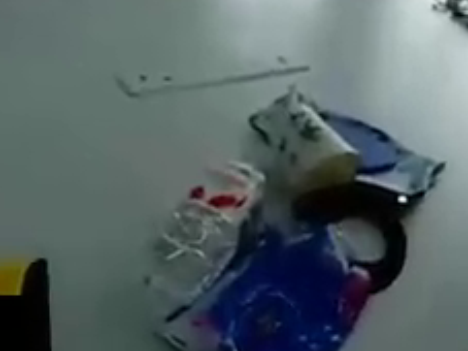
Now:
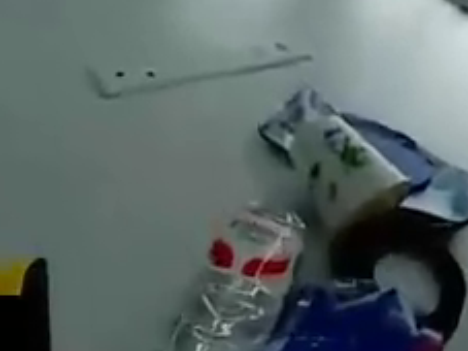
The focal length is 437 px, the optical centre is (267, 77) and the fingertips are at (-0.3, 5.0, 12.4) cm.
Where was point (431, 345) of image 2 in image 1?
[360, 281]
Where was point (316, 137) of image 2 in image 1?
[284, 119]
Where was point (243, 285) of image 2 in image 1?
[211, 216]
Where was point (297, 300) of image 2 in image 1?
[258, 240]
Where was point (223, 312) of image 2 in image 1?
[196, 235]
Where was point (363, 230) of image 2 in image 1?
[324, 195]
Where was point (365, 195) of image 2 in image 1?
[315, 161]
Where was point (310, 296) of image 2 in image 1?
[267, 237]
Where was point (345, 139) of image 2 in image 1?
[307, 121]
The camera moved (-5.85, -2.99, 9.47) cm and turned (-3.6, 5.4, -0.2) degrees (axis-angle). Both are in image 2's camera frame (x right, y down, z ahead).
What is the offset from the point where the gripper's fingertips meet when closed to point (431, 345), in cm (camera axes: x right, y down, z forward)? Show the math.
Match in image 1: (360, 281)
Lens distortion: too large to triangulate
Depth ≈ 21.9 cm
Right of the camera ≈ 10.1 cm
Down from the camera ≈ 16.6 cm
Offset = (right, down, depth) − fingertips = (10.1, 16.6, 21.9) − (-0.3, 5.0, 12.4) = (10.4, 11.6, 9.5) cm
If I closed now, would that point be between the fingertips? no
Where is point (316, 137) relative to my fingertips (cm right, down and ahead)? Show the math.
Match in image 1: (284, 119)
Lens distortion: small
Without the rotation = (284, 119) rotated by (3.6, -5.4, 0.2) degrees = (243, 91)
Parallax in x = 243 − 316 = -73 px
Pixels from centre = 243 − 267 = -24 px
Depth = (focal length × move right − pixels from centre × move ahead) ÷ parallax = (437 × (-5.85) − (-24) × 9.47) ÷ (-73) = (-2556.45 − (-227.28)) ÷ (-73) = -2329.17 ÷ (-73) = 31.9 cm
Right of the camera = (x − centre x) × depth ÷ focal length = (316 − 267) × 31.9 ÷ 437 = 3.6 cm
Down from the camera = (y − centre y) × depth ÷ focal length = (137 − 77) × 31.9 ÷ 437 = 4.4 cm
Offset = (right, down, depth) − fingertips = (3.6, 4.4, 31.9) − (-0.3, 5.0, 12.4) = (3.9, -0.6, 19.5) cm
If I closed now, would that point be between the fingertips? no
